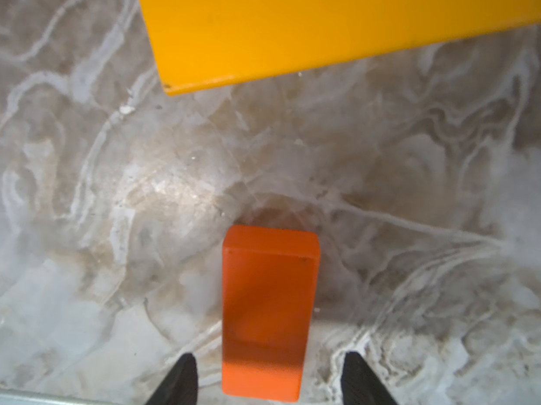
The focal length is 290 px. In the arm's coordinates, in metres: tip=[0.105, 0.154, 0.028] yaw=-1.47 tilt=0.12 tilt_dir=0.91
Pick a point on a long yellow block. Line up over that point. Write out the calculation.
Long yellow block: pixel (347, 11)
Where the gripper would land: (274, 355)
Error right in the image: about 0.016 m
Error up in the image: about 0.094 m
Image right, in the arm's axes = (cos(yaw), sin(yaw)) = (cos(-1.47), sin(-1.47)) = (0.101, -0.995)
Image up, in the arm's axes = (-sin(yaw), cos(yaw)) = (0.995, 0.101)
Move = error right * image right + error up * image up = 0.016 * (0.101, -0.995) + 0.094 * (0.995, 0.101) = (0.095, -0.006) m
New position = tip + move = (0.105, 0.154) + (0.095, -0.006) = (0.200, 0.148) m
Distance to move = sqrt(0.095^2 + (-0.006)^2) = 0.095 m
Lined up before moving (within 0.02 m)? 0.095 >= 0.02, so no
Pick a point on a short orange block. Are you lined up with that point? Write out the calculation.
Short orange block: pixel (268, 308)
Where the gripper would land: (274, 355)
Error right in the image: about -0.001 m
Error up in the image: about 0.018 m
Image right, in the arm's axes = (cos(yaw), sin(yaw)) = (cos(-1.47), sin(-1.47)) = (0.101, -0.995)
Image up, in the arm's axes = (-sin(yaw), cos(yaw)) = (0.995, 0.101)
Move = error right * image right + error up * image up = -0.001 * (0.101, -0.995) + 0.018 * (0.995, 0.101) = (0.018, 0.003) m
New position = tip + move = (0.105, 0.154) + (0.018, 0.003) = (0.123, 0.157) m
Distance to move = sqrt(0.018^2 + 0.003^2) = 0.018 m
Lined up (within 0.02 m)? 0.018 < 0.02, so yes
